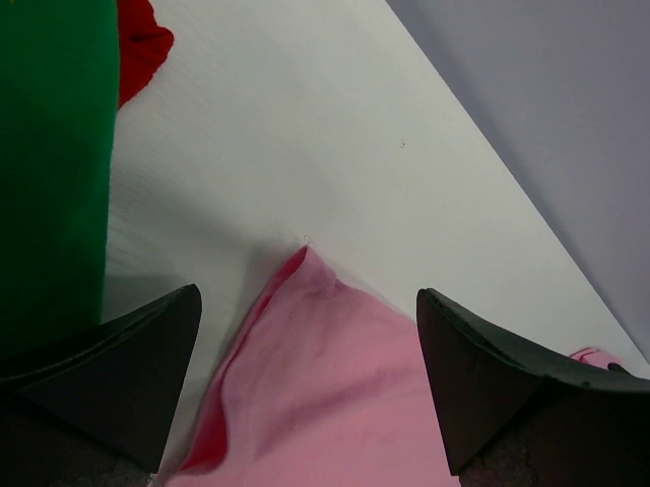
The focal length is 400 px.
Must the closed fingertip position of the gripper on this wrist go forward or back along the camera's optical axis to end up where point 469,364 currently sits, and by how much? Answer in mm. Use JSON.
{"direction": "back", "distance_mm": 53}

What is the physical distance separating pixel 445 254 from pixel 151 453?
0.21 m

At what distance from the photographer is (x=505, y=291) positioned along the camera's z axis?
1.055 feet

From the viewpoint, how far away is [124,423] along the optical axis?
0.09m

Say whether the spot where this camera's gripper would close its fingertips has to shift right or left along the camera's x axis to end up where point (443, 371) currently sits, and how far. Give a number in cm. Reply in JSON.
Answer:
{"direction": "right", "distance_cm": 4.0}

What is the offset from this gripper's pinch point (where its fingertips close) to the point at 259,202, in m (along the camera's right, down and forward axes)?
(-0.023, -0.037, 0.026)

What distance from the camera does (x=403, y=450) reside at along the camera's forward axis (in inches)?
10.23

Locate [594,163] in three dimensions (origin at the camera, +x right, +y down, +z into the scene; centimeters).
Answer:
(18.5, -5.7, 26.9)

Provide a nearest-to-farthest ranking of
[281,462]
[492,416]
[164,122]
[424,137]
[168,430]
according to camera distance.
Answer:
[492,416] < [168,430] < [164,122] < [281,462] < [424,137]

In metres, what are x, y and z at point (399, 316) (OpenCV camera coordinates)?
(0.046, 0.041, 0.242)

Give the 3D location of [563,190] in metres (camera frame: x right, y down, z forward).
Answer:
(0.190, -0.046, 0.313)

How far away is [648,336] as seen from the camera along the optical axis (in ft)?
1.80

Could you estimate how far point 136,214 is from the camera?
5.69 inches

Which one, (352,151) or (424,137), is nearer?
(352,151)

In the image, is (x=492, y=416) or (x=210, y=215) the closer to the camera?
(x=492, y=416)

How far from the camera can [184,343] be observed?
0.13 m

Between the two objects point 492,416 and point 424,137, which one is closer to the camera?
point 492,416

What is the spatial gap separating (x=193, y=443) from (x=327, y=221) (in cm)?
11.6

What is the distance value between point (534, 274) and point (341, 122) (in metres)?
0.25

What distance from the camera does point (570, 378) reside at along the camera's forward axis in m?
0.07

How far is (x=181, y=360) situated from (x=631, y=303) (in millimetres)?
533

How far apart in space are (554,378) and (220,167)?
13.7cm

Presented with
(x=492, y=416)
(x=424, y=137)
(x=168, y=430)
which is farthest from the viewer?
(x=424, y=137)

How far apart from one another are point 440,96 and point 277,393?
0.19 metres

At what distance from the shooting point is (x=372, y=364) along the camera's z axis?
0.23 m

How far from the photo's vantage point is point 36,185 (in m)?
0.10

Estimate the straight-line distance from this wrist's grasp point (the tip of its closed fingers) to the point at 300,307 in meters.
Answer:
0.05
